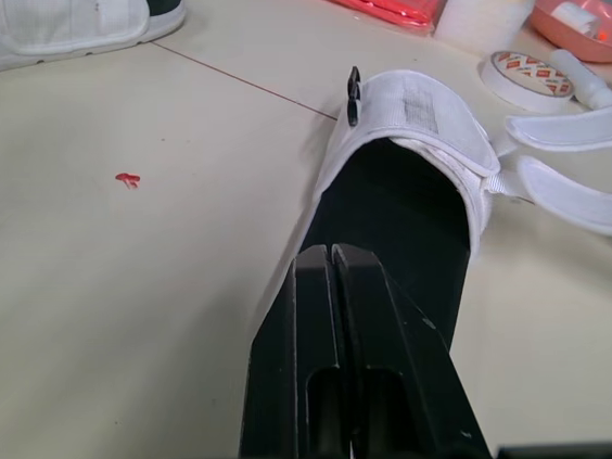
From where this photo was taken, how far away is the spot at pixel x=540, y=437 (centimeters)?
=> 18.4
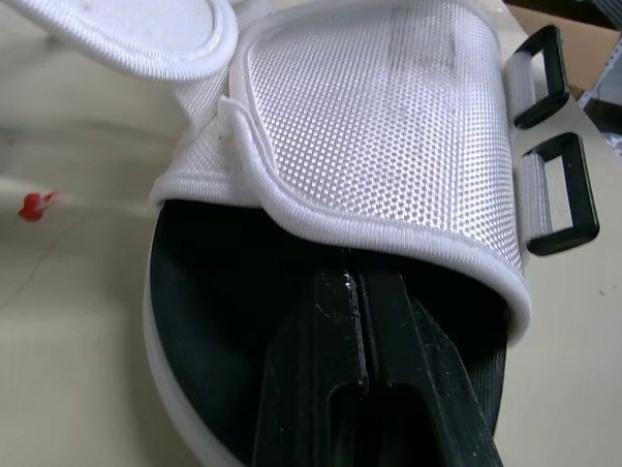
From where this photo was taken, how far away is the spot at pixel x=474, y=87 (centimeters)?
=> 11.2
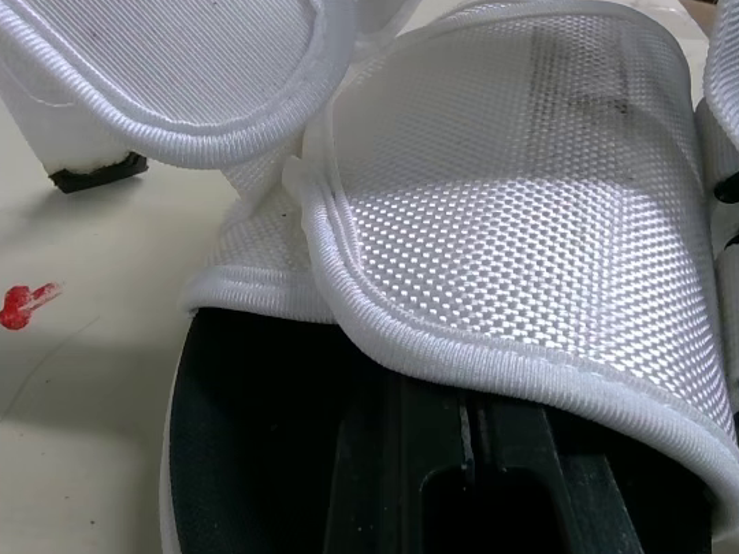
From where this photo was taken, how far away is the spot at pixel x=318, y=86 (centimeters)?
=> 7.8
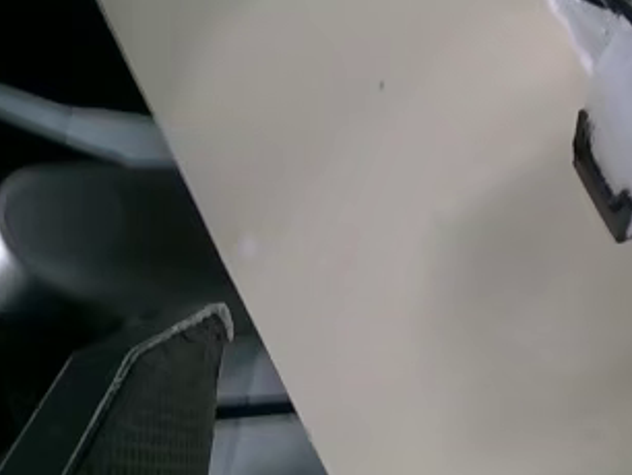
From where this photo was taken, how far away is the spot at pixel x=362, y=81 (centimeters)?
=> 22.0
